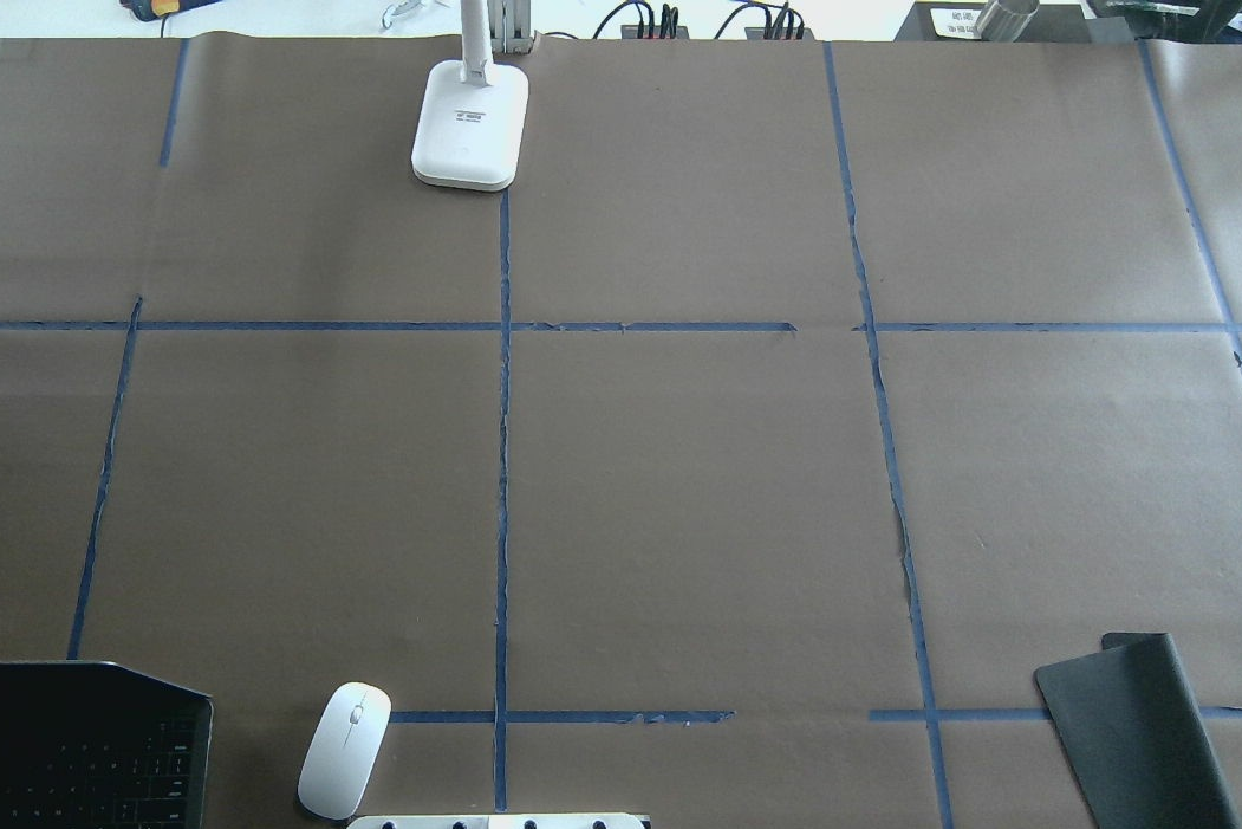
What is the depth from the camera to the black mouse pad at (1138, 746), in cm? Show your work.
Edge pixels: (1073, 773), (1203, 720)
True size ≈ 13.2 cm
Apparent size = √((1203 - 1073)² + (773 - 720)²) = 140 px
Focal length ≈ 830 px
Depth = focal length · true size / apparent size = 830 · 13.2 / 140 = 78.3 cm
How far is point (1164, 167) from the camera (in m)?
0.979
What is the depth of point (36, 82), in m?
1.017
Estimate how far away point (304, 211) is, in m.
0.942
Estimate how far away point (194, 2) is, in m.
1.194
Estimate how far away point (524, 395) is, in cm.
86.7
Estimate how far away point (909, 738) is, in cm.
75.4
